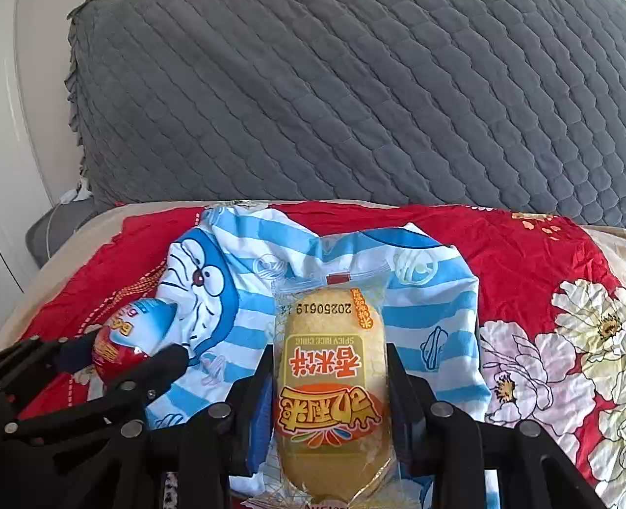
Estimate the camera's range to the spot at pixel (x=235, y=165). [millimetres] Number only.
540
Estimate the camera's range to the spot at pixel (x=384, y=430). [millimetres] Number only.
81
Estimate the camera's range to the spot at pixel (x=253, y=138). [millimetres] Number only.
510
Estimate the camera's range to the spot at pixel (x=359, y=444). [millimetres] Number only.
78
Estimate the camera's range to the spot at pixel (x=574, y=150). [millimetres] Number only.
369
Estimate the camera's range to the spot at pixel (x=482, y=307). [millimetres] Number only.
264
